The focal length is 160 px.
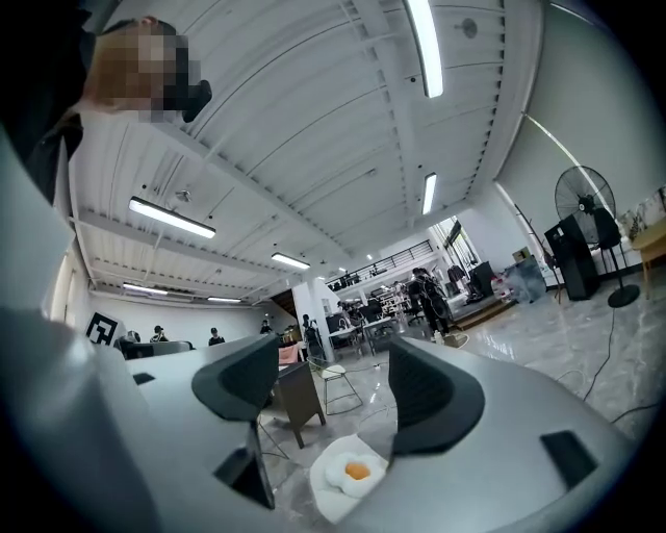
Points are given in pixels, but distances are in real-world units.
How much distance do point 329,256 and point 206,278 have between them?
344.7cm

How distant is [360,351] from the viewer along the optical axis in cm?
379.8

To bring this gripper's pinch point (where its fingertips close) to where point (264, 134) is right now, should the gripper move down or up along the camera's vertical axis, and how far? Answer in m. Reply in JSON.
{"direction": "up", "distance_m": 1.338}

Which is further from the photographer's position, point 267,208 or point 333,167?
point 267,208

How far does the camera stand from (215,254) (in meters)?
2.74

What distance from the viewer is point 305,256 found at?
13.194 ft

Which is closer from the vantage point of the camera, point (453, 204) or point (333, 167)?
point (333, 167)

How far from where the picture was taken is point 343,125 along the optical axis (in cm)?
138.1

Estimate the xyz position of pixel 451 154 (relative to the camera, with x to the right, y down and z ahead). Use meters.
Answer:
(1.978, -1.816, 1.982)

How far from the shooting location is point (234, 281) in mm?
4170

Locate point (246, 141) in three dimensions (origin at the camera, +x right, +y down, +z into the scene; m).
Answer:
(-0.897, -1.233, 1.244)

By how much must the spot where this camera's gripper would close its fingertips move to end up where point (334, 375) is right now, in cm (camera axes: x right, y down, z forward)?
(1.2, 130.3, 153.4)

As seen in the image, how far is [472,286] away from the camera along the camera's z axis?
3662 mm

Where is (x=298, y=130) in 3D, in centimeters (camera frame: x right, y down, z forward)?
(-37.2, -135.7, 132.6)

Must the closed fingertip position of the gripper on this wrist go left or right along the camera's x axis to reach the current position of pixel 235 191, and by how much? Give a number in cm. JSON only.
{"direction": "left", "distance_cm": 125.8}

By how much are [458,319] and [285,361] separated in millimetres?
3717

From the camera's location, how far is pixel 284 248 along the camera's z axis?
336.7 cm

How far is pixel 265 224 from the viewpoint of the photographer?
2.49 m

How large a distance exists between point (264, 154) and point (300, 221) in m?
1.16

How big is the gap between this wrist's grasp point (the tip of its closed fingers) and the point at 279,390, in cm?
153.2

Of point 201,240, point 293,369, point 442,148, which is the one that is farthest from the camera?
point 201,240

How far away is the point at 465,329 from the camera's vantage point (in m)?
2.52

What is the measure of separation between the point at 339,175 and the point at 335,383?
3.37 m

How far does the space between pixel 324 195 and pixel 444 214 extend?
339.3cm

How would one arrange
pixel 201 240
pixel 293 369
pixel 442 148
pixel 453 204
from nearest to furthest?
pixel 293 369 < pixel 442 148 < pixel 201 240 < pixel 453 204

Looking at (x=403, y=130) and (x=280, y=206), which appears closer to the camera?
(x=403, y=130)

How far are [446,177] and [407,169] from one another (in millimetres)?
1241
